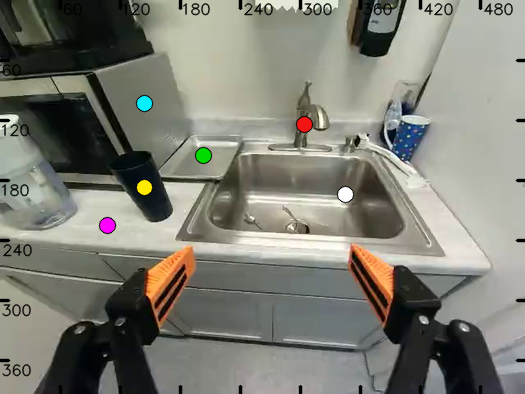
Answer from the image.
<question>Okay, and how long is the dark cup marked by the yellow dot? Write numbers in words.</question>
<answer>seventeen centimetres</answer>
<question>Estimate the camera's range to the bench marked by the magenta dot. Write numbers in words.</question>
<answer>forty-eight centimetres</answer>
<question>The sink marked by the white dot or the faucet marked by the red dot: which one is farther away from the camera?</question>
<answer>the sink</answer>
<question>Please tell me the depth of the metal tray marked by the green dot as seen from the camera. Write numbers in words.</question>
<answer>seventy-two centimetres</answer>
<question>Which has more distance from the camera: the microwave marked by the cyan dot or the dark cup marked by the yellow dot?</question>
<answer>the microwave</answer>
